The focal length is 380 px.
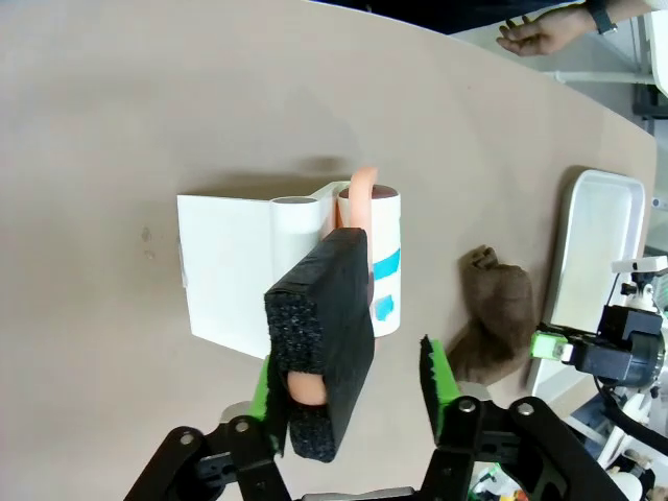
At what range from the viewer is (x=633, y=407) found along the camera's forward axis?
4.986ft

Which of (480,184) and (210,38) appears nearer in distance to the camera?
(210,38)

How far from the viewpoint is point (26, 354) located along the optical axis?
20.6 centimetres

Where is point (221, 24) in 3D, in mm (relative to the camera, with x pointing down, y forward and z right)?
(-166, 209, -81)

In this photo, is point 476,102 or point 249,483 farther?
point 476,102

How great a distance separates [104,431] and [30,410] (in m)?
0.069

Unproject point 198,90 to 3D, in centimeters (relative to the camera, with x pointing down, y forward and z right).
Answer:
(-11.9, 21.8, -9.5)

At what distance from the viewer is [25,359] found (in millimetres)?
206

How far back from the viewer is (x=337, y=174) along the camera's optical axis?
11.13 inches

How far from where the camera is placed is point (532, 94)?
1.173 feet

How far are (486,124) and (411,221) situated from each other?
131 mm

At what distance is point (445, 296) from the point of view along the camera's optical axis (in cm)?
37.5

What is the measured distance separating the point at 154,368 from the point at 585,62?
2.429m

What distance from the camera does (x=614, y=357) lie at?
0.916 feet

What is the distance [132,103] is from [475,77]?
0.297m

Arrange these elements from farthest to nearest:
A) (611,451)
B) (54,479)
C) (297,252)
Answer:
(611,451), (54,479), (297,252)

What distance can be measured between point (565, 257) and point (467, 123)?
9.21 inches

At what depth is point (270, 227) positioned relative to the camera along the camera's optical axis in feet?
0.618

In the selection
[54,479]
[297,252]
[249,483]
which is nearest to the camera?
[249,483]

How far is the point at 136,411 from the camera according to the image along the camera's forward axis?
26.0cm

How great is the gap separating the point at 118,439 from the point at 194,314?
0.459 feet

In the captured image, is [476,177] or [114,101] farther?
[476,177]

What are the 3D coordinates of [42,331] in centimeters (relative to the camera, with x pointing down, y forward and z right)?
(4.4, 20.9, -21.6)
